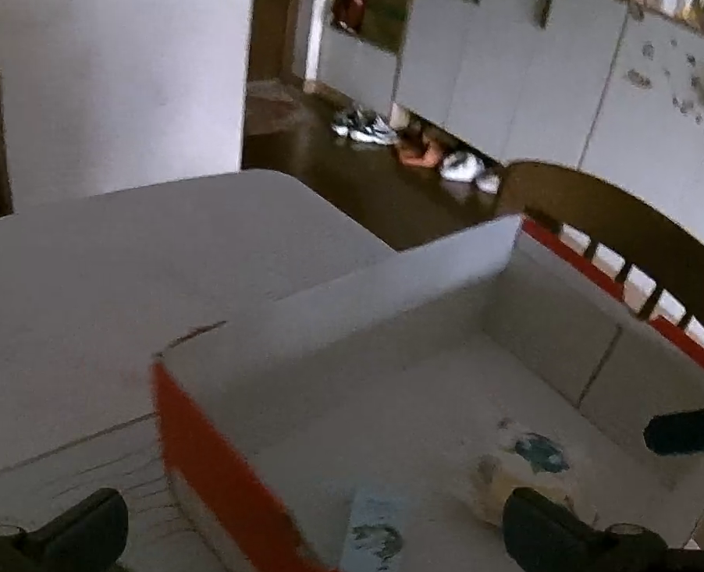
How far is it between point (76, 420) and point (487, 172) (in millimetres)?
2306

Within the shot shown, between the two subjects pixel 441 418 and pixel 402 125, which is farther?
pixel 402 125

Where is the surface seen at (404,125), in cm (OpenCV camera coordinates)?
(25.0, -75.8, 268.8)

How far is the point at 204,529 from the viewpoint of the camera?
0.28m

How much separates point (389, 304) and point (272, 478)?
0.12 m

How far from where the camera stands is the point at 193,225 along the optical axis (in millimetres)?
529

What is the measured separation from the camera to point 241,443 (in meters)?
0.32

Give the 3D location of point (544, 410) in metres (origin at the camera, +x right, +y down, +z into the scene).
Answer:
(0.143, 0.088, 0.410)

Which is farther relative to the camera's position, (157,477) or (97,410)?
(97,410)

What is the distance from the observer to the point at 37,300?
415 millimetres

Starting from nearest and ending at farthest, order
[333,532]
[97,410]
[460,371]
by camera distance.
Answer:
[333,532] → [97,410] → [460,371]

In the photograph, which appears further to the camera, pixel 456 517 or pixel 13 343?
pixel 13 343

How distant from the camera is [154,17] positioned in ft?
3.52

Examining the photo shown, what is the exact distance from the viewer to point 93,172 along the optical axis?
1180 millimetres

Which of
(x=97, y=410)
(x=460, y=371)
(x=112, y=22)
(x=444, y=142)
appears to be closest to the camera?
(x=97, y=410)

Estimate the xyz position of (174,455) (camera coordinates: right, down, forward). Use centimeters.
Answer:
(-8.5, 8.0, 26.4)

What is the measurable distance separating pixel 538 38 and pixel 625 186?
2.027 feet

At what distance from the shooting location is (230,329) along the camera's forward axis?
0.875 feet

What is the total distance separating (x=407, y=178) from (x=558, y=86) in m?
0.78

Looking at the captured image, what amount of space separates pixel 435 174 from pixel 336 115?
0.66 metres

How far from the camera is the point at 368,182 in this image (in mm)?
2365

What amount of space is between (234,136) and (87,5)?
0.50 metres

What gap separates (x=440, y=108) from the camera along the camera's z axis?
2435 millimetres
